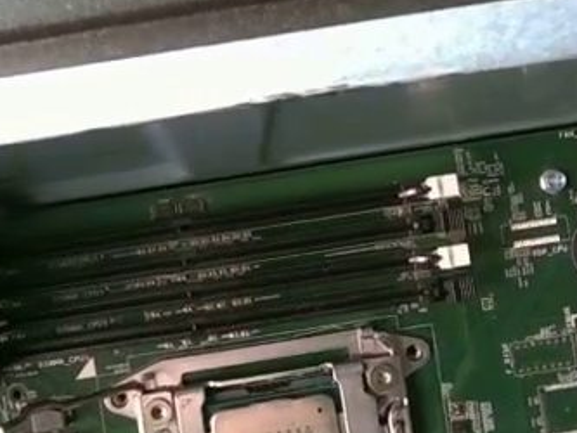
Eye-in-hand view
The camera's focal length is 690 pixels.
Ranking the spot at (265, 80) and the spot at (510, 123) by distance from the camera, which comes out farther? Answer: spot at (510, 123)
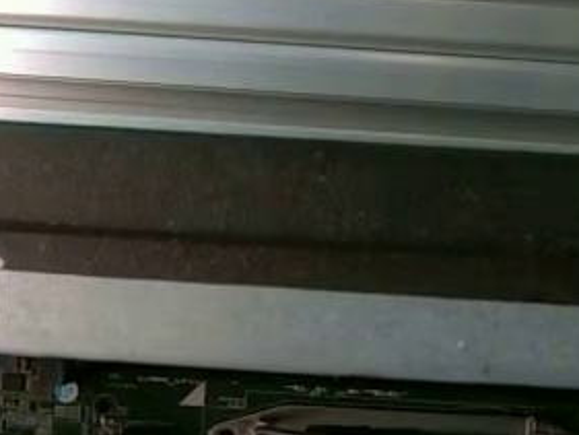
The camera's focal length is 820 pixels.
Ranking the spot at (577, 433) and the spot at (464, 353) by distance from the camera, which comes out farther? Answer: spot at (577, 433)
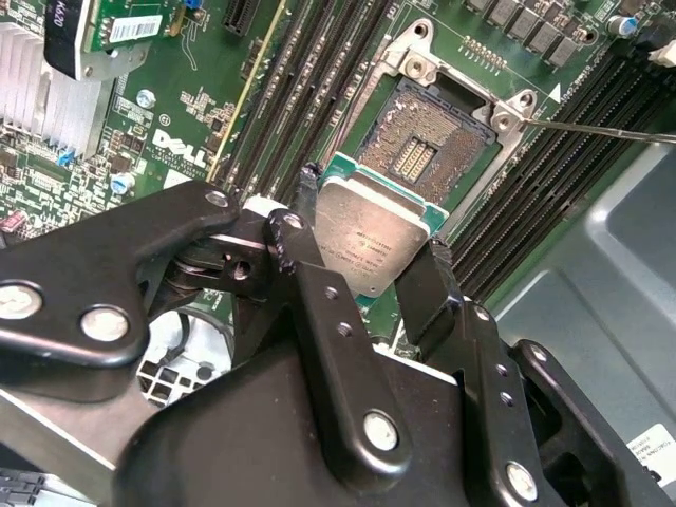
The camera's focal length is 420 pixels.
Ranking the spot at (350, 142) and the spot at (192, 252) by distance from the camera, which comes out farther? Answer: spot at (350, 142)
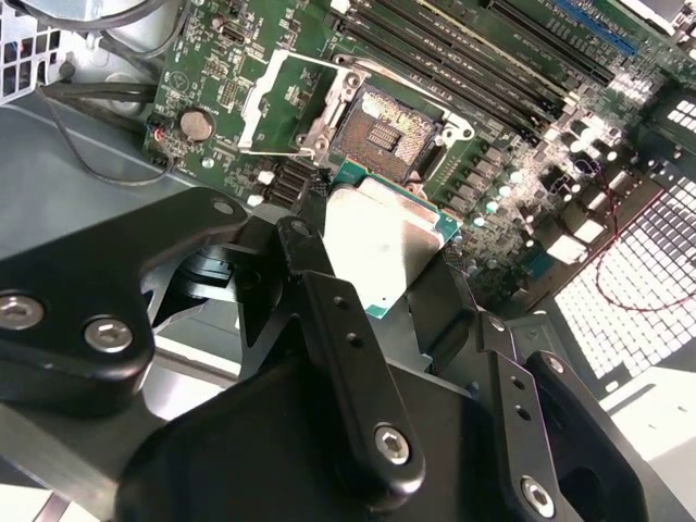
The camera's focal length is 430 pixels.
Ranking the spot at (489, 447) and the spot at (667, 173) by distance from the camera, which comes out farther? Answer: spot at (667, 173)
